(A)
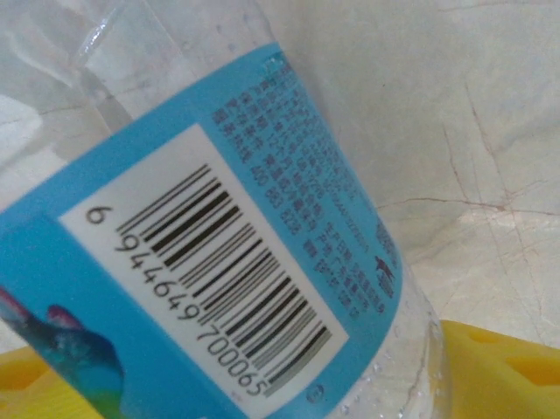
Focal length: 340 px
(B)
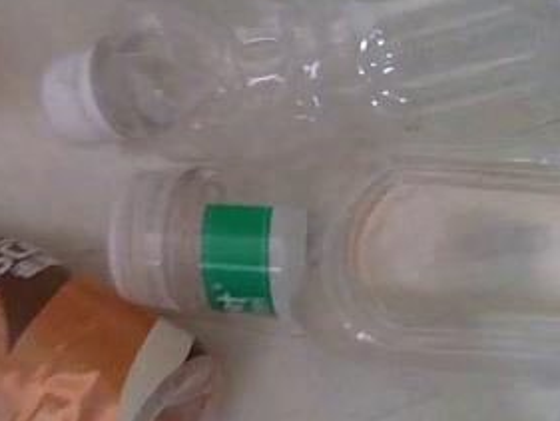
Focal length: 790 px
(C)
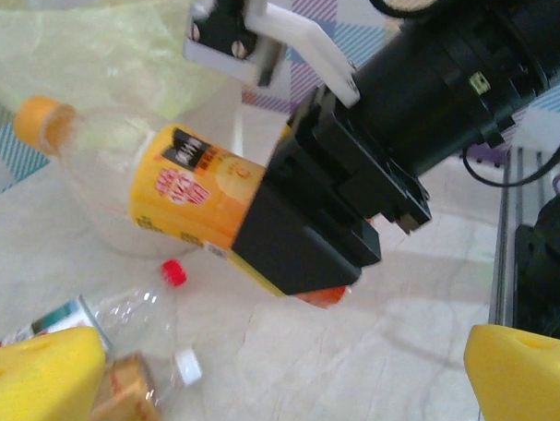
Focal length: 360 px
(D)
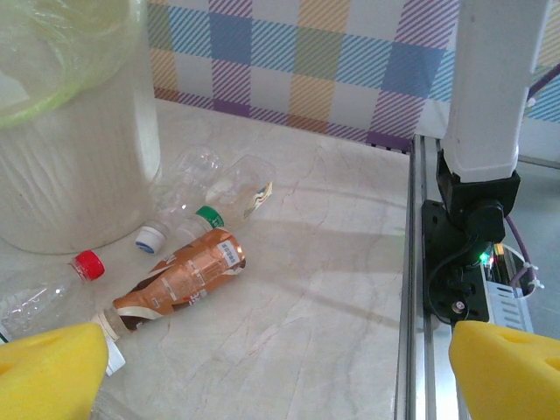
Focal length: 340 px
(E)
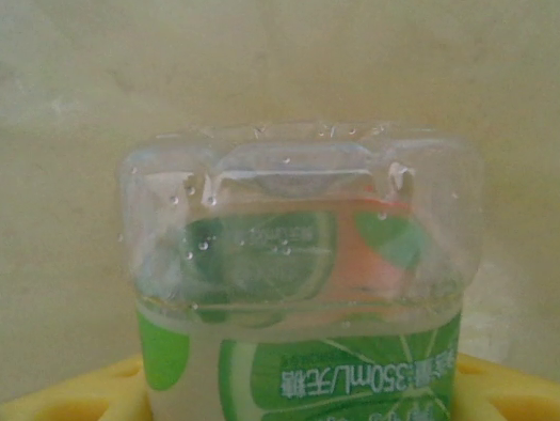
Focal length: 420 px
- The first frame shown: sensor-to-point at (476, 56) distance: 8.3 cm
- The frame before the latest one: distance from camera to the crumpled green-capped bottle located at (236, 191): 50.7 cm
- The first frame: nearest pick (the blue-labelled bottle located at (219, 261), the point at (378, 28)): the blue-labelled bottle located at (219, 261)
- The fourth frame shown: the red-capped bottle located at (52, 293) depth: 36.9 cm
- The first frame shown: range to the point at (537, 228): 9.9 cm
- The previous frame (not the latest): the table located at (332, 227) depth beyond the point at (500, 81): 19.7 cm
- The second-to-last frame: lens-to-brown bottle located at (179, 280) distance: 34.3 cm
